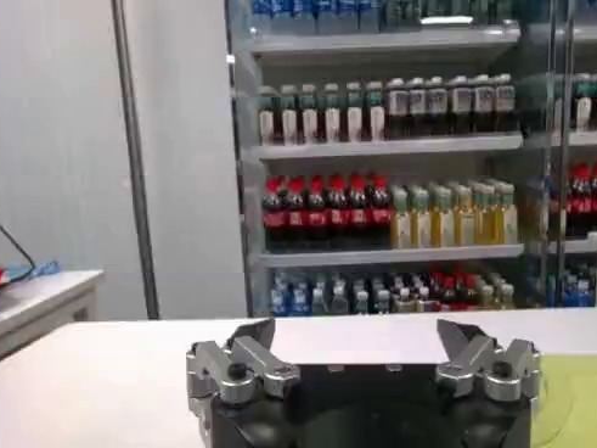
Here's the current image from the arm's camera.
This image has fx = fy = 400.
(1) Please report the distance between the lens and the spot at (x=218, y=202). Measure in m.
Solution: 1.947 m from the camera.
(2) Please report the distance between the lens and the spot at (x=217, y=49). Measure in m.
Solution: 1.855 m from the camera.
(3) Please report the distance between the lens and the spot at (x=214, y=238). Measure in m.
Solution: 1.973 m from the camera.
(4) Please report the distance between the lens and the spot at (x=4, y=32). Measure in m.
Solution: 1.919 m from the camera.
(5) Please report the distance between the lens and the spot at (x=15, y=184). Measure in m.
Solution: 2.014 m from the camera.
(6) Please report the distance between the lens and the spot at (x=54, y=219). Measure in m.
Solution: 2.022 m from the camera.
